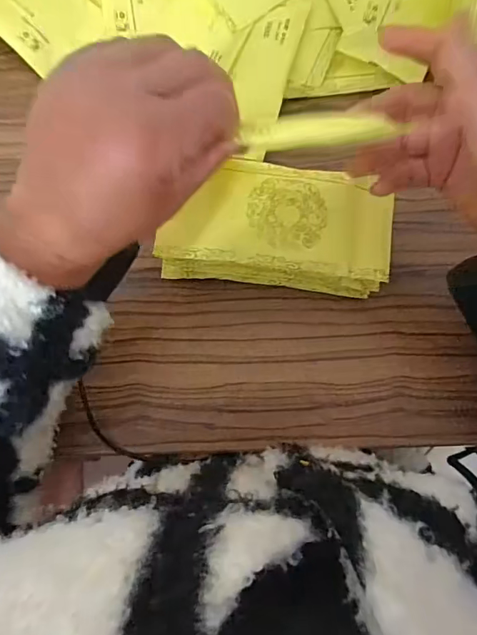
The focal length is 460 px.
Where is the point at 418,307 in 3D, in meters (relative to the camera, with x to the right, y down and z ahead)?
(0.147, -0.008, 0.375)

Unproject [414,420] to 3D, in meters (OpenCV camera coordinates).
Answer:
(0.140, 0.082, 0.365)

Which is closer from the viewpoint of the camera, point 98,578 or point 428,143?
point 98,578

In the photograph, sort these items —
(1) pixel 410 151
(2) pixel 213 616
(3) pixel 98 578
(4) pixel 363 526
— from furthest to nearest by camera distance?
(1) pixel 410 151 → (4) pixel 363 526 → (3) pixel 98 578 → (2) pixel 213 616

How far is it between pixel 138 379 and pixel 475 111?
284 mm

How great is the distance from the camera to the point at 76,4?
1.399 ft

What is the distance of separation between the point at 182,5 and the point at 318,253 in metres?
0.278

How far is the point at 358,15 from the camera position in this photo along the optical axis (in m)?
0.414

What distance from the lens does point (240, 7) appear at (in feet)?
1.381

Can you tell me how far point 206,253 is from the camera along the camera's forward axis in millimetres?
336

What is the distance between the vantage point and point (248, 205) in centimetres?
34.2

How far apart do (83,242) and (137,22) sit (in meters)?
0.308

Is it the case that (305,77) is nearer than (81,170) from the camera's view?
No

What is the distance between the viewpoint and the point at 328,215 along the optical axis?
1.142 ft

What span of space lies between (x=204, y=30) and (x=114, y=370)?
0.323m

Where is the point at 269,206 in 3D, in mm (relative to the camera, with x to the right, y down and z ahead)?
(23, -83, 342)

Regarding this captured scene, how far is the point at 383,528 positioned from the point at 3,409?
0.199 metres

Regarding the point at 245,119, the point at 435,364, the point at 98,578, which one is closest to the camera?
the point at 98,578

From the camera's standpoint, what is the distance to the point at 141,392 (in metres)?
0.360

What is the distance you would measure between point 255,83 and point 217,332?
0.752 ft

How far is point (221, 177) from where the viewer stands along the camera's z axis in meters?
0.347

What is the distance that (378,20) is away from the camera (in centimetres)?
41.0

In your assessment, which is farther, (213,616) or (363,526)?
(363,526)
